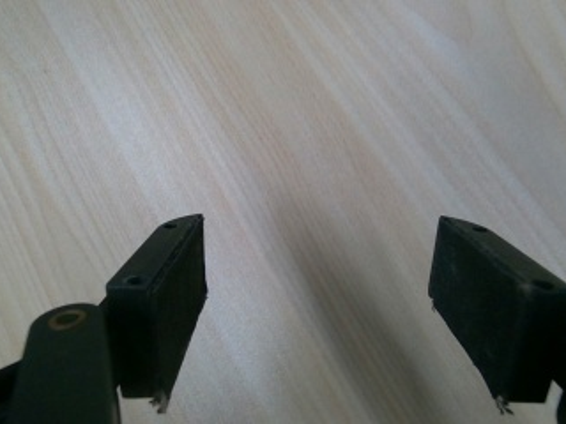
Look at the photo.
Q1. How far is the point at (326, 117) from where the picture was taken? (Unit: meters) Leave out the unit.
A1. 0.142

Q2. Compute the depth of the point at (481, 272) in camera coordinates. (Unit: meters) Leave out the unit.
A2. 0.078

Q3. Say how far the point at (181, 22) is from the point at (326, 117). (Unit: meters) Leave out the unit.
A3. 0.069

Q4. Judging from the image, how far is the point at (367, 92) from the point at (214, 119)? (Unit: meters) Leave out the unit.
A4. 0.058

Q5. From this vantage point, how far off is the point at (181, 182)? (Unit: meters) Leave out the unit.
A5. 0.148

